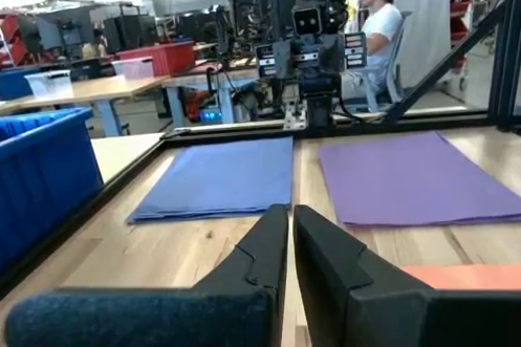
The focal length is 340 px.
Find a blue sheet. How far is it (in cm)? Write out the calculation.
Pixel: (225, 179)
Edge pixels: (154, 186), (291, 174)
Size in pixels = √((291 − 154)² + (186 − 174)²) = 138 px
Actual size ≈ 24.4 cm
Depth = focal length × actual size ÷ size in pixels = 340 × 24.4 ÷ 138 = 60.1 cm
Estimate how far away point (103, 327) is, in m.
0.036
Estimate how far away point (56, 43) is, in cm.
402.6
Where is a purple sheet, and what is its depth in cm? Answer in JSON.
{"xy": [405, 180], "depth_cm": 51.1}
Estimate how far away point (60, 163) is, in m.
0.526
